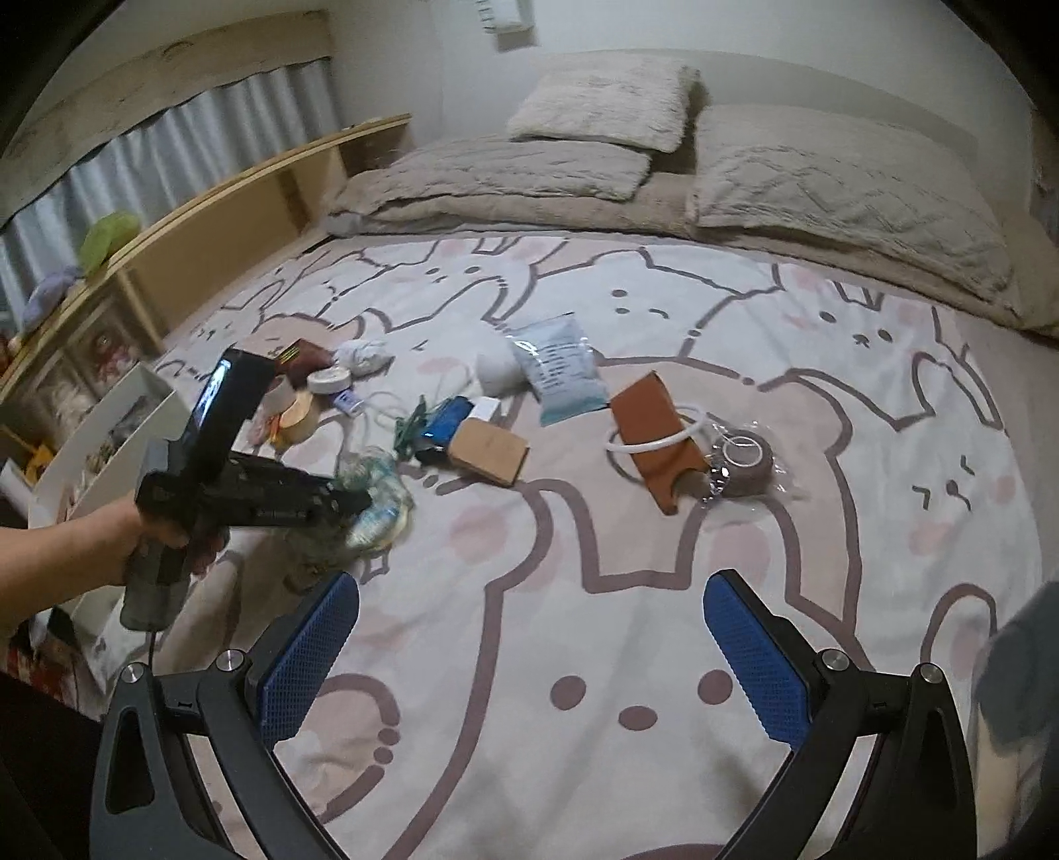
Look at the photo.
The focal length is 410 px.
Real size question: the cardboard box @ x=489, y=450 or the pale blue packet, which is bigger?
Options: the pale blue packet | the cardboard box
the pale blue packet
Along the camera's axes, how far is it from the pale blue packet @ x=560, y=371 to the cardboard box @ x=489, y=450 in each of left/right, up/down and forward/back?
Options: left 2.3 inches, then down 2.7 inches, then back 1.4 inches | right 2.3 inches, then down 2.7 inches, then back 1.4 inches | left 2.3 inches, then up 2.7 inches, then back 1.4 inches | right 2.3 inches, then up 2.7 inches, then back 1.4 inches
left 2.3 inches, then down 2.7 inches, then back 1.4 inches
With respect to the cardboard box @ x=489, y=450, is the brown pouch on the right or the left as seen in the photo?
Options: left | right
right
